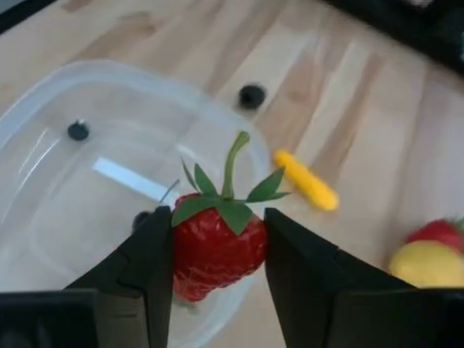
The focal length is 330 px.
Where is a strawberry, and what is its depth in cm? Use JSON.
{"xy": [220, 232], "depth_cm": 9.0}
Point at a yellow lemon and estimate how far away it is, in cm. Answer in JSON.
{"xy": [428, 264], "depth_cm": 21.8}
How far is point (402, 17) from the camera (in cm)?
40.4
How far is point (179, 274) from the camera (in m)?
0.099
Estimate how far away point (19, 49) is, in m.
0.284
